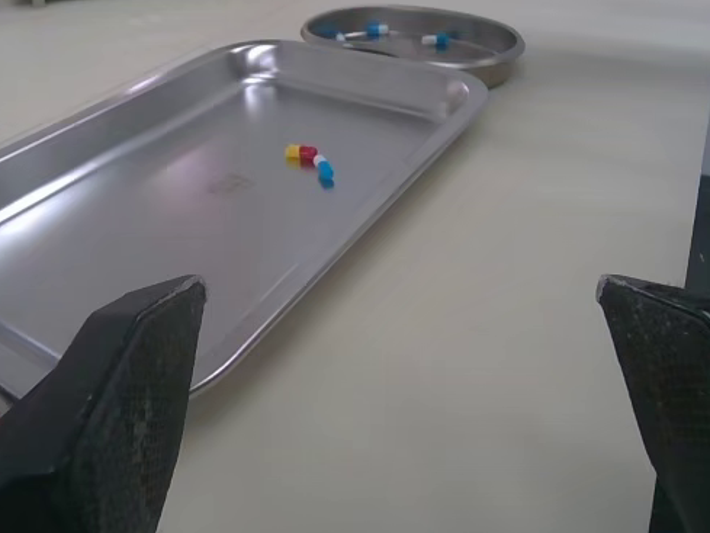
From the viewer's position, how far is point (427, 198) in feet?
0.932

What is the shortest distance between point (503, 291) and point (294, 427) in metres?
0.101

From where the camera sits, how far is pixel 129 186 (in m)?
0.308

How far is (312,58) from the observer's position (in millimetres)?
396

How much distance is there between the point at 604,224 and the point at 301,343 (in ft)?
0.506

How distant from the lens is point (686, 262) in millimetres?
243

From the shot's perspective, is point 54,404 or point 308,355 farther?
point 308,355

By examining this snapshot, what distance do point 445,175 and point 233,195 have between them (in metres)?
0.111

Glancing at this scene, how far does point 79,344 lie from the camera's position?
0.071m

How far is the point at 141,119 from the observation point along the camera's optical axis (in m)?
0.350

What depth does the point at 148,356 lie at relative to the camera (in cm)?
7.6

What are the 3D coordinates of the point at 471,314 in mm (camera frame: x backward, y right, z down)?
(-223, 45, 18)

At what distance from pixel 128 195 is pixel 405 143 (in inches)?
6.14

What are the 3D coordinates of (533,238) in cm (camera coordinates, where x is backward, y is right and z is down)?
(-25.8, 8.1, -1.3)

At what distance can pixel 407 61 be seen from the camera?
0.364 m

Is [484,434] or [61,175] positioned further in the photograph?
[61,175]

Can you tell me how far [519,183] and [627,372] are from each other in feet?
0.687

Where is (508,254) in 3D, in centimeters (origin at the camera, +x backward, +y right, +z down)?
(-25.0, 6.7, -0.5)

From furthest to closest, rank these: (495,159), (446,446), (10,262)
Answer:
1. (495,159)
2. (10,262)
3. (446,446)

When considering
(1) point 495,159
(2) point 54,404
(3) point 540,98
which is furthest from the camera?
(3) point 540,98

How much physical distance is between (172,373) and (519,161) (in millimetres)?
262

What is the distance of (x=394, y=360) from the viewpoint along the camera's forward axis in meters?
0.207

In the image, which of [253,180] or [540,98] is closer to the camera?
[253,180]
